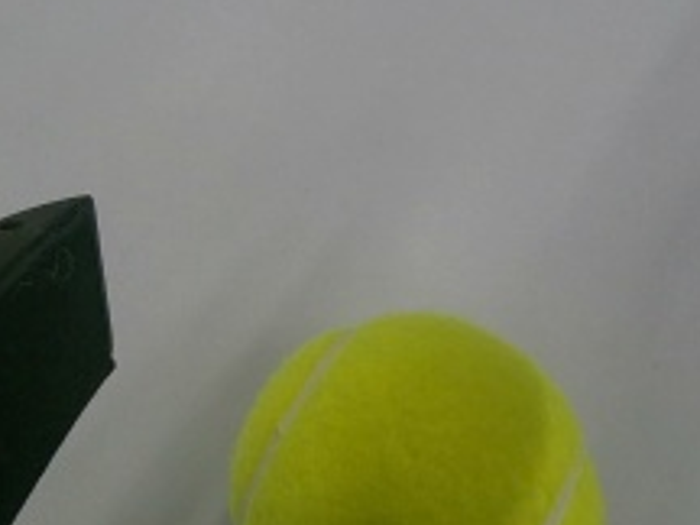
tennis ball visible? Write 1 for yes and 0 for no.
1
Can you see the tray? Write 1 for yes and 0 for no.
0
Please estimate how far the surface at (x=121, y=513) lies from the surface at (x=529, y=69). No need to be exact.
0.17 m.
